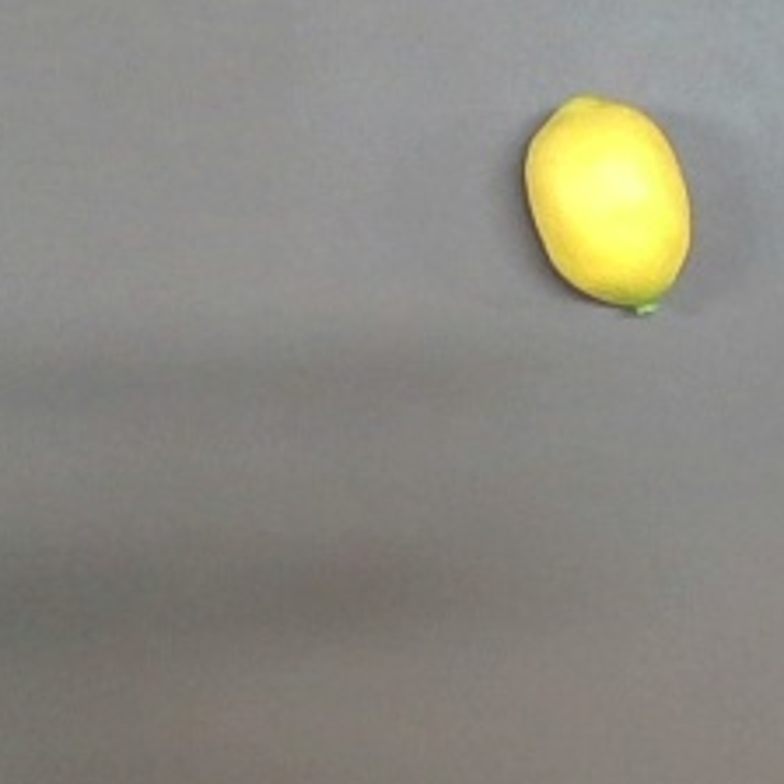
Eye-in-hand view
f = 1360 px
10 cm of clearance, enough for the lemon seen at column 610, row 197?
yes
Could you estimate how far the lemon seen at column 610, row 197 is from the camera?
0.534 m
